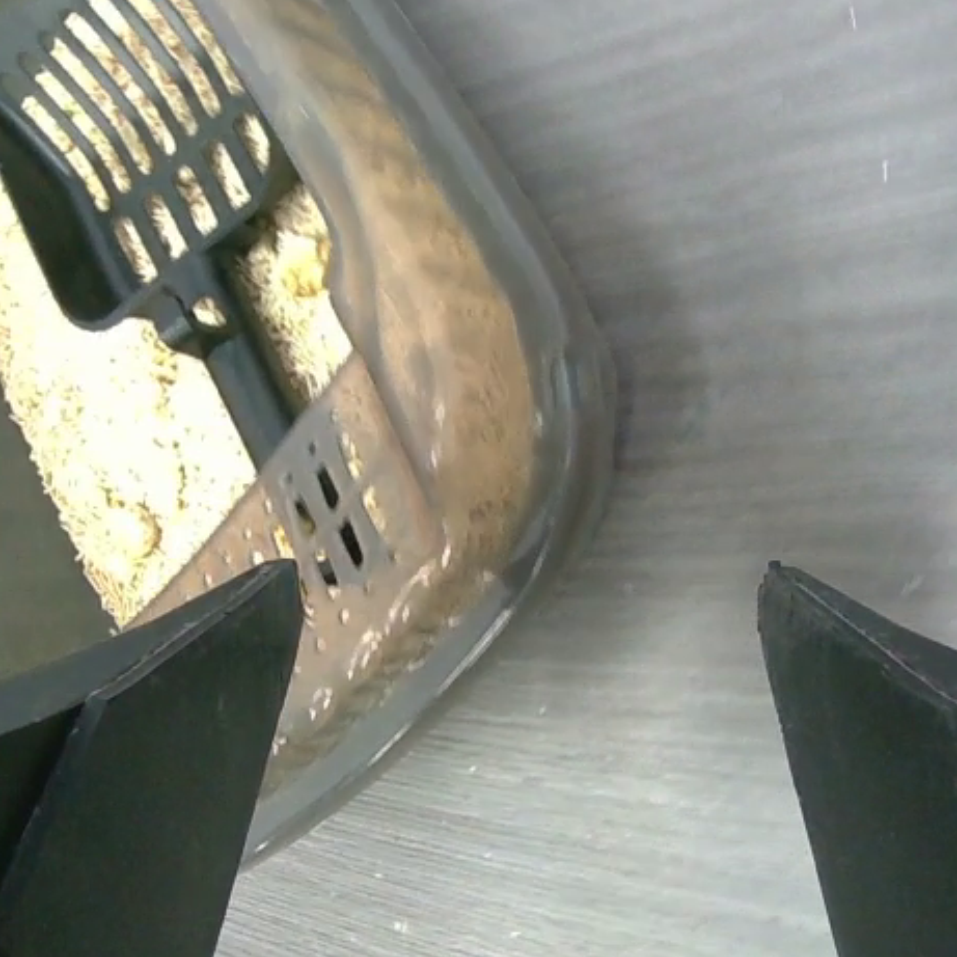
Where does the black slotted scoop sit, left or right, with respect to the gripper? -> Left
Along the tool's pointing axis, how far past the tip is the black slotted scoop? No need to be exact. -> Around 189 mm
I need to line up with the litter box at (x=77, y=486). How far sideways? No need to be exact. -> 183 mm left
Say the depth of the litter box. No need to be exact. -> Around 324 mm
